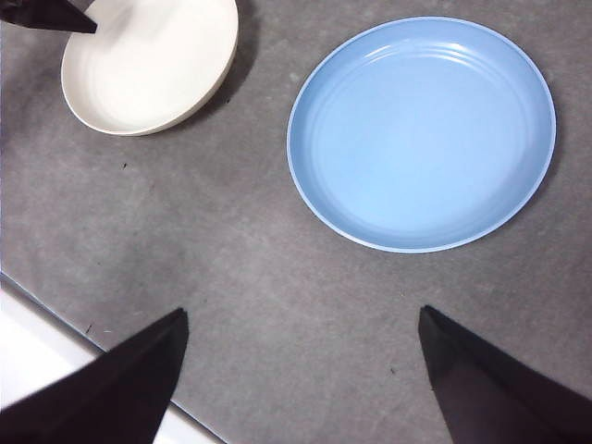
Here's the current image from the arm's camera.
Input: Seen from my wrist camera, is the white plate seen at 147,66 above or below my line, and how far, in metres?
Output: 0.064 m up.
Input: displacement to the blue plate seen at 421,129, fingertip origin, gripper axes
Report lengths in metres.
Output: 0.096 m right, 0.018 m up, 0.242 m forward.
Input: how far left or right do the fingers have to go to be in line with the white plate seen at 147,66
Report lengths in metres.
Output: 0.164 m left.
Input: How far ahead along the tool axis is the white plate seen at 147,66 from the TCP, in metres?
Output: Approximately 0.366 m.
